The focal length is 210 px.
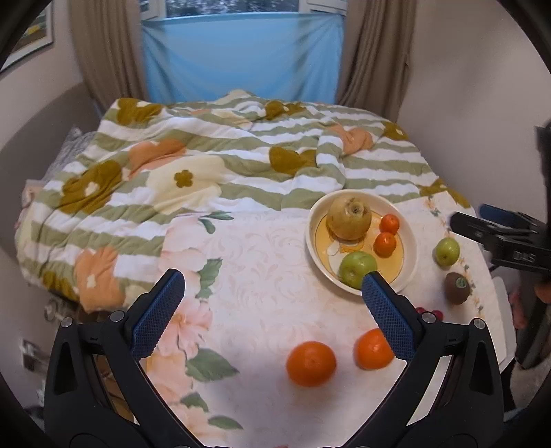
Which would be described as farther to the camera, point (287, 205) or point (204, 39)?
point (204, 39)

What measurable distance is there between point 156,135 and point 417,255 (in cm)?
91.6

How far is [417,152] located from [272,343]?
1034 millimetres

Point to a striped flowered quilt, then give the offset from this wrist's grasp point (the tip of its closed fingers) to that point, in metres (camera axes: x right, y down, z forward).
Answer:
[206, 165], offset (-0.228, -0.187, 0.549)

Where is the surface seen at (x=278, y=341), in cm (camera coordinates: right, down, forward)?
(0.5, 16.8, 23.7)

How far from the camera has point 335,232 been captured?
32.0 cm

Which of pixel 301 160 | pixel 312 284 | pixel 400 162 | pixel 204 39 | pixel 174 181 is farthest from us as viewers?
pixel 204 39

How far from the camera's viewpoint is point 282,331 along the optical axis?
9.68 inches

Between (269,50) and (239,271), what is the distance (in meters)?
1.363

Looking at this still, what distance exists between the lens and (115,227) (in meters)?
0.554

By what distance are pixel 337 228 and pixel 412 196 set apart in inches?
18.41

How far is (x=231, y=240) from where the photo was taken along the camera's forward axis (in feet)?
1.103

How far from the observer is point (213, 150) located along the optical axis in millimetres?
782

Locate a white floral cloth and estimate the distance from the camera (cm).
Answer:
[261, 275], 29.8 cm

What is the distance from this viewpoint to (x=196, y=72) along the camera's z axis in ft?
3.686

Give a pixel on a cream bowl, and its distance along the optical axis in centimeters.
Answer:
[409,248], 30.8 centimeters

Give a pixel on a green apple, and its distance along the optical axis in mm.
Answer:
[354,266], 257 mm

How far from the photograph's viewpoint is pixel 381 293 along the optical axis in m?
0.086

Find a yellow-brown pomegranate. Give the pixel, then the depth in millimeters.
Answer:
(348, 218), 299 millimeters

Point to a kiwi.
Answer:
[457,287]

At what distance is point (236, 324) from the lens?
0.249 metres

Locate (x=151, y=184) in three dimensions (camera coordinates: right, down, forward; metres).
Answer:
(-0.412, -0.090, 0.627)

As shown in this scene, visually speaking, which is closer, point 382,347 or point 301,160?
point 382,347
